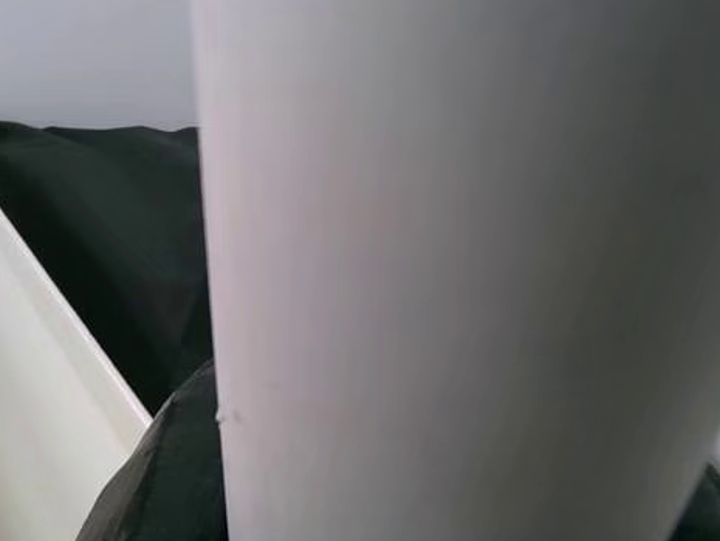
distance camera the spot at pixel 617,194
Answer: 4.6 centimeters.
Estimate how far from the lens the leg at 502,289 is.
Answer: 4.8 centimeters.
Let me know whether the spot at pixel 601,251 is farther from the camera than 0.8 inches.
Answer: Yes.
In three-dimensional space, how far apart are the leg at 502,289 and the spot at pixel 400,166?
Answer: 1.2 centimeters.
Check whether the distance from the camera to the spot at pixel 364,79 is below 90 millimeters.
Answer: Yes.
